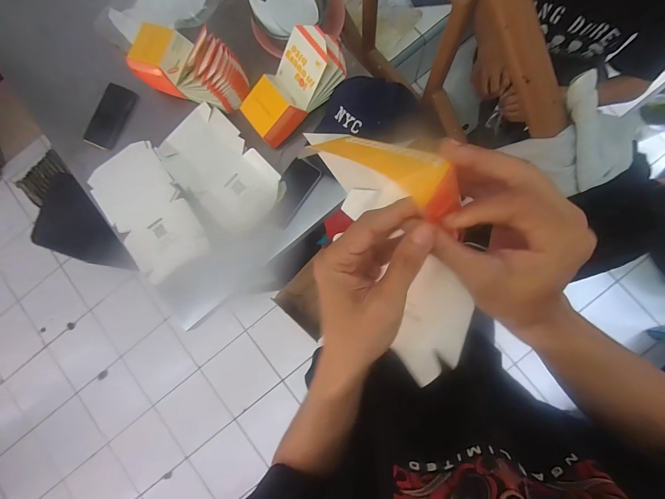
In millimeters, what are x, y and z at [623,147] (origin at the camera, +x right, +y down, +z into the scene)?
(412, -145, 424)

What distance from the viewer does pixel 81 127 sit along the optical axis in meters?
0.72

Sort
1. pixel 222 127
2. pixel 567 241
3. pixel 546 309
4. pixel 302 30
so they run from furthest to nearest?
pixel 222 127, pixel 302 30, pixel 546 309, pixel 567 241

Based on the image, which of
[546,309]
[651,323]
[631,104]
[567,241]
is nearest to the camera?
[567,241]

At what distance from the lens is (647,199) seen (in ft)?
4.21

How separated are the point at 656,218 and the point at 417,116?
1.37 meters

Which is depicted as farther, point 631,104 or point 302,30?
point 631,104

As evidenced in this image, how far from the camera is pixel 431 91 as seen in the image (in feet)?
2.02

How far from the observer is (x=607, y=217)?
1443mm

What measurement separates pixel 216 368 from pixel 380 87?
140.9cm

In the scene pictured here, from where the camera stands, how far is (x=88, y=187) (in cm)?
71.0

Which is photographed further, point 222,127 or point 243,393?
point 243,393

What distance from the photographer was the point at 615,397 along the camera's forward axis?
0.877 feet

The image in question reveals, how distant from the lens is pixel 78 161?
710 mm

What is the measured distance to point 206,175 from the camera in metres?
0.67

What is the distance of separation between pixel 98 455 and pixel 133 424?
0.720 ft

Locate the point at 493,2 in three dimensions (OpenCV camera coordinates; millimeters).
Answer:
(200, -307, 371)

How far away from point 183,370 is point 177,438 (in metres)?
0.32

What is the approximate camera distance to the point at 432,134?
0.67 m

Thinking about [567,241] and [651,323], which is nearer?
[567,241]

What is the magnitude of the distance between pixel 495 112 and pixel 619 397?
686mm

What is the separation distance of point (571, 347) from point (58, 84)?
1.14 metres

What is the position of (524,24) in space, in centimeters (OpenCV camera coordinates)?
(23.9, -28.2, 37.4)
